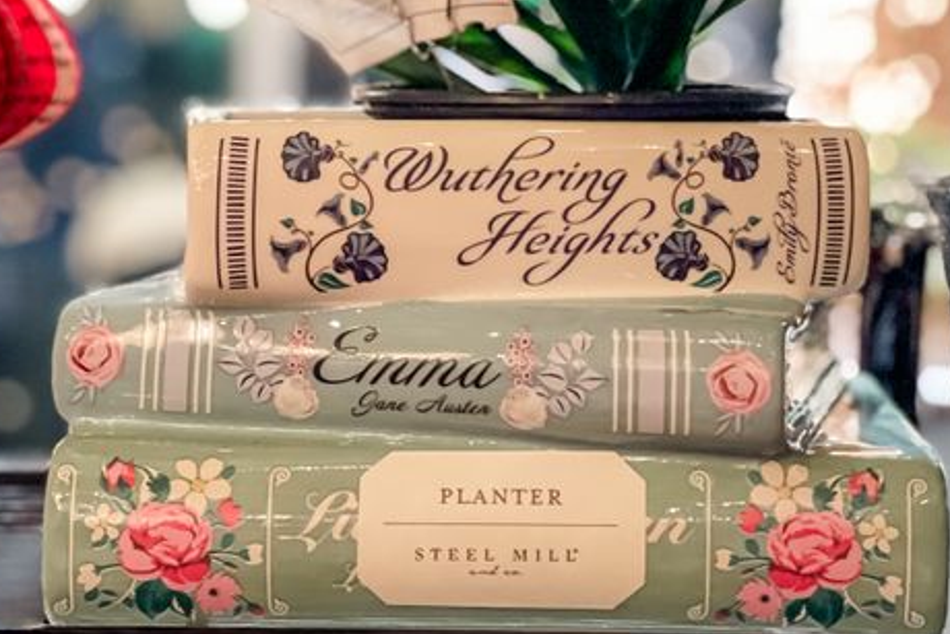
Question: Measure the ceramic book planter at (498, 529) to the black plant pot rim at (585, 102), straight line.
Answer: It's about 101 mm.

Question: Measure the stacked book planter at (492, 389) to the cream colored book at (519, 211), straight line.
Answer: It's about 41 mm.

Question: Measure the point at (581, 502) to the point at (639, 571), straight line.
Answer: It's about 19 mm.

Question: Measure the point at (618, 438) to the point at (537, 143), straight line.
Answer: It's about 69 mm.

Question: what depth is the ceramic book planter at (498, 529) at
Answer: Approximately 595 mm.

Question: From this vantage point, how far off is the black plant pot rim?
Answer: The black plant pot rim sits about 626 mm away.

